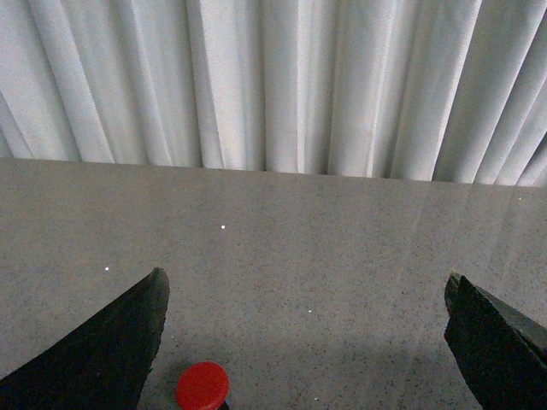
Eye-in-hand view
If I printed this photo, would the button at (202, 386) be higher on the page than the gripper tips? no
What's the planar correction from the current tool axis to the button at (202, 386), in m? left: 0.060 m; down: 0.168 m
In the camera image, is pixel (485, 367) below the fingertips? yes
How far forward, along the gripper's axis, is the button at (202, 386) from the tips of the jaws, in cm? 7.4 cm
